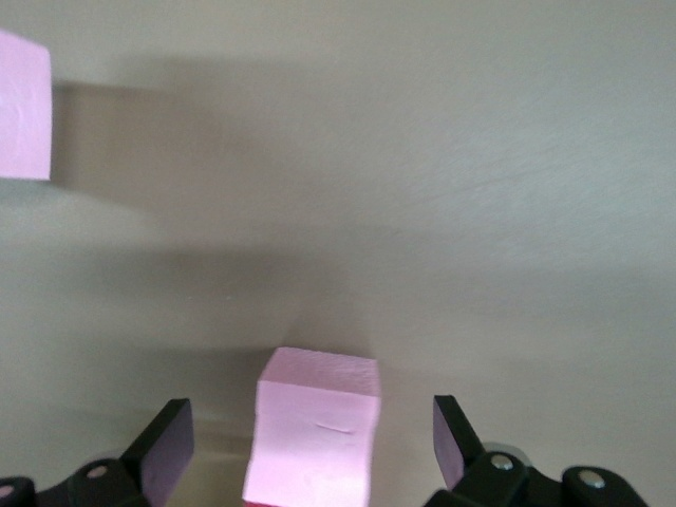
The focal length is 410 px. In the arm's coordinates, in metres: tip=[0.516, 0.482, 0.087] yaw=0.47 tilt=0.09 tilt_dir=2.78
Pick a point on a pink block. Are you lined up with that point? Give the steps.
Pink block: pixel (318, 398)
Spot straight below the gripper: (321, 373)
Offset right in the picture ≈ 0.000 m
Offset up in the picture ≈ -0.008 m
Picture right, in the arm's axes = (cos(yaw), sin(yaw)) = (cos(0.47), sin(0.47)) = (0.892, 0.453)
Picture up, in the arm's axes = (-sin(yaw), cos(yaw)) = (-0.453, 0.892)
Move = offset right × picture right + offset up × picture up = 0.000 × (0.892, 0.453) + (-0.008) × (-0.453, 0.892) = (0.004, -0.007) m
New position = tip + move = (0.516, 0.482) + (0.004, -0.007) = (0.520, 0.475) m
Length of the move = √(0.004² + (-0.007)²) = 0.008 m
Lined up (within 0.02 m)? 0.008 < 0.02, so yes
